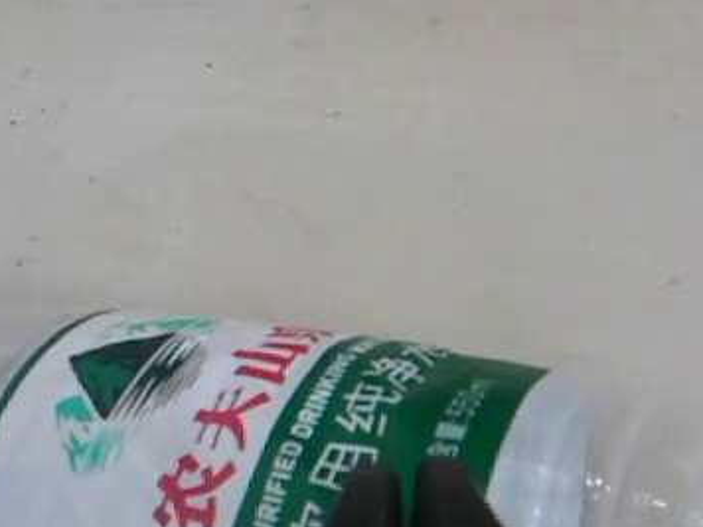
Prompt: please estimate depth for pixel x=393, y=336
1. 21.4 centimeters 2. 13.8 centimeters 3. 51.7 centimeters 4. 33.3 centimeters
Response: 1

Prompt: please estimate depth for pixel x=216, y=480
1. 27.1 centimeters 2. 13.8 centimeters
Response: 2

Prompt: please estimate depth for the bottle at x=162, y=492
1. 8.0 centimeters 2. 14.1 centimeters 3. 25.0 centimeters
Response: 2

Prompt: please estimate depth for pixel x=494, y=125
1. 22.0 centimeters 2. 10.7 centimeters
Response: 1

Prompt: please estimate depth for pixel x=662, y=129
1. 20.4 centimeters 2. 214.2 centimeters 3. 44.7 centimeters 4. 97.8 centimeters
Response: 1

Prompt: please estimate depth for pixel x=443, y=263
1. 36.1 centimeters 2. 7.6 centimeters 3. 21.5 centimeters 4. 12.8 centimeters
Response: 3

